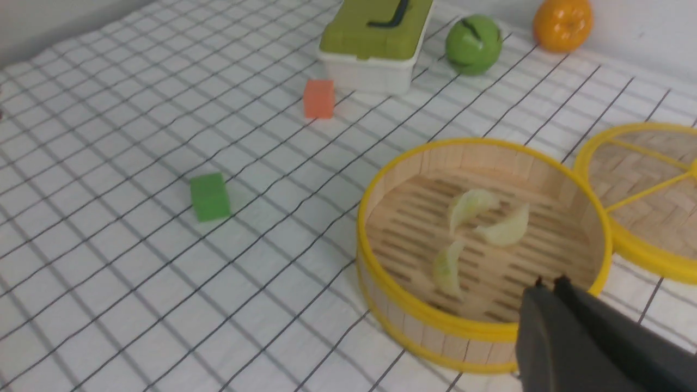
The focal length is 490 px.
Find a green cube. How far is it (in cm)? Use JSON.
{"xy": [209, 192], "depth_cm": 51.8}
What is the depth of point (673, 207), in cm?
48.2
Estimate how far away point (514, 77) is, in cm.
69.3
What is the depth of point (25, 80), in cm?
75.2
